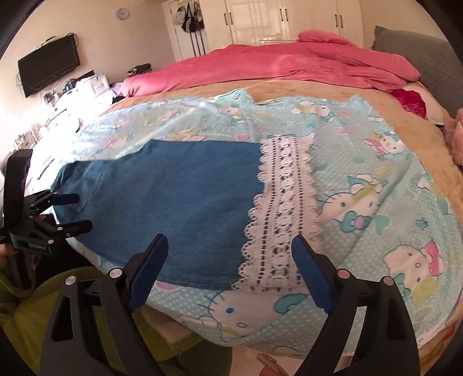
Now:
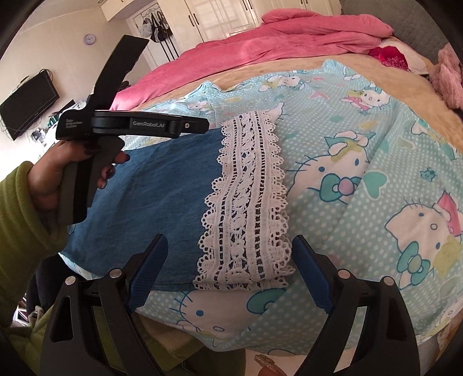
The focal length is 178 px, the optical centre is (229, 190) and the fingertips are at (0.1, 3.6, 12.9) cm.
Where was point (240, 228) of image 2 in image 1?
[284, 243]
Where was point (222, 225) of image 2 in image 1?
[266, 238]
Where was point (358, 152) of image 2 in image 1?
[373, 196]
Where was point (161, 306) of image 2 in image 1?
[188, 302]
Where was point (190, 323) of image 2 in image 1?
[213, 319]
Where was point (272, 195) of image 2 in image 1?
[309, 221]
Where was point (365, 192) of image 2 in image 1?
[373, 229]
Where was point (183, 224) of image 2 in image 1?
[227, 231]
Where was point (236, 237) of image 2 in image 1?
[279, 250]
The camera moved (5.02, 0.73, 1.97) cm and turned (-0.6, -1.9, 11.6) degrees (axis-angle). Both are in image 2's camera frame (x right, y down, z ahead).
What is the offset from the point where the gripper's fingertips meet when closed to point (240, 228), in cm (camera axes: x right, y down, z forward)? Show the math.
In image 1: (284, 243)
Lens distortion: small
With the camera's turn undone = (284, 243) rotated by (0.6, 1.9, -11.6) degrees = (300, 229)
Disparity in x = 300 - 240 = 60 px
Pixels from centre = 300 - 229 = 71 px
Depth = (focal length × move right - pixels from centre × move ahead) / disparity = (178 × 5.02 - 71 × 1.97) / 60 = (893.56 - 139.87) / 60 = 753.69 / 60 = 12.6 cm
Right of the camera = (x - centre x) × depth / focal length = (240 - 229) × 12.6 / 178 = 0.8 cm
Down from the camera = (y - centre y) × depth / focal length = (228 - 190) × 12.6 / 178 = 2.7 cm
From the fingertips = (right, down, depth) - fingertips = (0.8, 2.7, 12.6) - (0.1, 3.6, 12.9) = (0.7, -0.9, -0.3) cm
Between the fingers? yes
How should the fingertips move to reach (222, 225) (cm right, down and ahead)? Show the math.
In image 1: (266, 238)
Lens distortion: small
With the camera's turn undone = (266, 238) rotated by (0.6, 1.9, -11.6) degrees = (281, 227)
Disparity in x = 281 - 222 = 59 px
Pixels from centre = 281 - 229 = 52 px
Depth = (focal length × move right - pixels from centre × move ahead) / disparity = (178 × 5.02 - 52 × 1.97) / 59 = (893.56 - 102.44) / 59 = 791.12 / 59 = 13.4 cm
Right of the camera = (x - centre x) × depth / focal length = (222 - 229) × 13.4 / 178 = -0.5 cm
Down from the camera = (y - centre y) × depth / focal length = (225 - 190) × 13.4 / 178 = 2.6 cm
From the fingertips = (right, down, depth) - fingertips = (-0.5, 2.6, 13.4) - (0.1, 3.6, 12.9) = (-0.6, -1.0, 0.5) cm
Between the fingers? maybe
